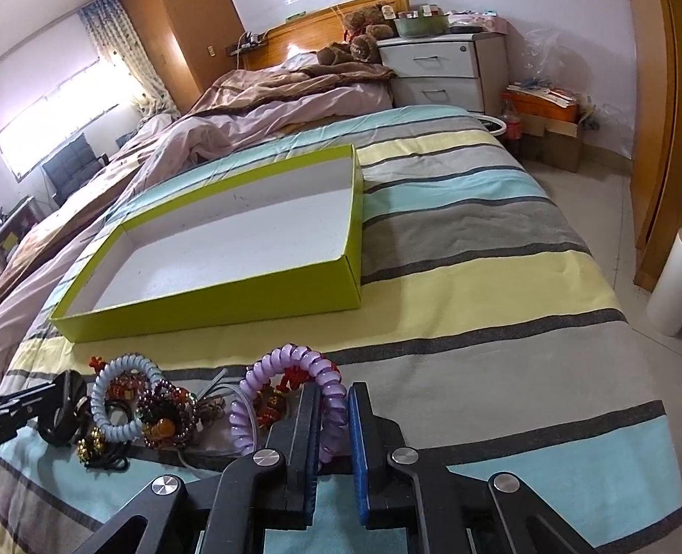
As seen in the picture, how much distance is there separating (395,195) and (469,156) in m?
0.088

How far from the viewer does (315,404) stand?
99mm

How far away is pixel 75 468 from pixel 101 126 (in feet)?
10.270

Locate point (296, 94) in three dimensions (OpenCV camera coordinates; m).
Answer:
(-0.152, -0.666, 1.052)

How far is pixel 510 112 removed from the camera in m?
1.084

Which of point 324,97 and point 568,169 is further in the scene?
point 568,169

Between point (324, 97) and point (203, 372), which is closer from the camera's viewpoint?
point (203, 372)

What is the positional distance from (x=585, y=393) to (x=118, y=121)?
329.5 cm

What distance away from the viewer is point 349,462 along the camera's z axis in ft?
0.363

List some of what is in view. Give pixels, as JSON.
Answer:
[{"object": "purple coil", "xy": [301, 374]}]

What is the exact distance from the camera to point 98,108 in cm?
202.8

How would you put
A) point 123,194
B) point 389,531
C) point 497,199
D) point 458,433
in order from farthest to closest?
1. point 123,194
2. point 497,199
3. point 458,433
4. point 389,531

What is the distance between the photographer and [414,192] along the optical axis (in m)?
0.236

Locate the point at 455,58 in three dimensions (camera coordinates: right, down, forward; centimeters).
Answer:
(40.4, -78.3, 92.3)

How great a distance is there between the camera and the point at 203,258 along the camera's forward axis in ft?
0.822

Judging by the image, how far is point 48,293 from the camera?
0.551 metres

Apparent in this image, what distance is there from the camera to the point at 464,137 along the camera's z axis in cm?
29.5

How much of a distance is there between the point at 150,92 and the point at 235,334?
120.85 inches
